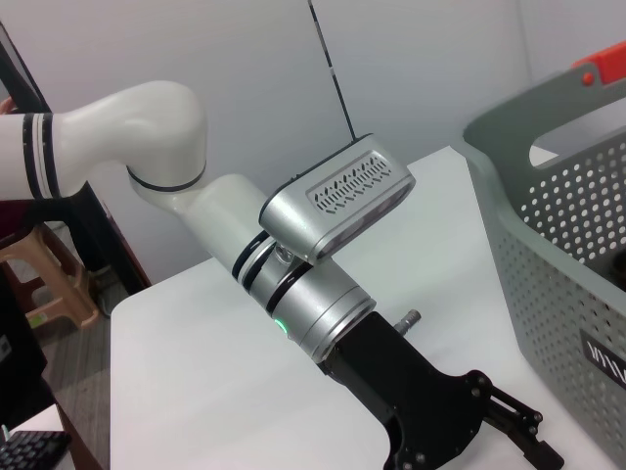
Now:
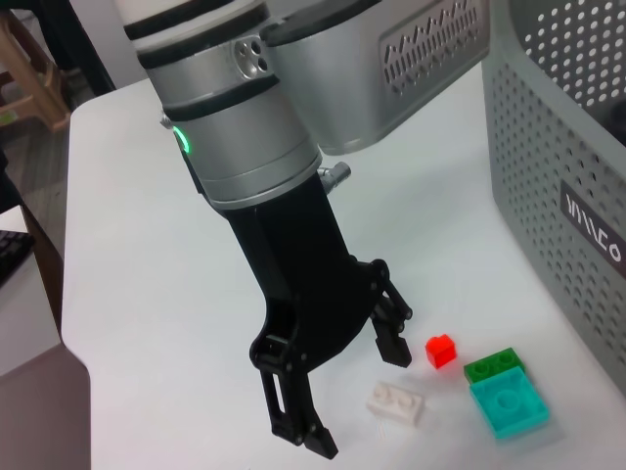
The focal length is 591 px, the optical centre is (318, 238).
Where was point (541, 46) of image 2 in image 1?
[537, 213]
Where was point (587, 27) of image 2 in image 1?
[575, 193]
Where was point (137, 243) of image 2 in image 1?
[181, 429]
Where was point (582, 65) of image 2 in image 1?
[577, 224]
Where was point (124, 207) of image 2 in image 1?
[167, 394]
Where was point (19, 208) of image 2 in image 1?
[54, 406]
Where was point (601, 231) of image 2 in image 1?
[624, 371]
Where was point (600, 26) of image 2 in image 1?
[586, 191]
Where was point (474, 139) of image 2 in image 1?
[492, 297]
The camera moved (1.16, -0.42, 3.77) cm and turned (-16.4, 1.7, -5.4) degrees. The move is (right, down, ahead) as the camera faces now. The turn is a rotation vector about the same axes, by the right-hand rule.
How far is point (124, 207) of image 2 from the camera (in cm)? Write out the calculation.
Match in image 1: (167, 394)
Lens distortion: small
Without the rotation = (167, 394) rotated by (16.4, -1.7, 5.4) degrees = (147, 207)
Shift in x = 147 - 124 = 23 px
Pixels from centre = 147 - 318 = -171 px
Depth = (focal length * move right - pixels from centre * move ahead) / shift = (591 * 1.16 - (-171) * 3.77) / 23 = (685.56 - (-644.67)) / 23 = 1330.23 / 23 = 57.8 cm
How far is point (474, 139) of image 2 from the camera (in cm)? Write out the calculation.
Match in image 1: (492, 297)
Lens distortion: small
Without the rotation = (492, 297) rotated by (16.4, -1.7, 5.4) degrees = (476, 142)
Shift in y = 142 - 139 = 3 px, too small to triangulate
Depth ≈ 51.9 cm
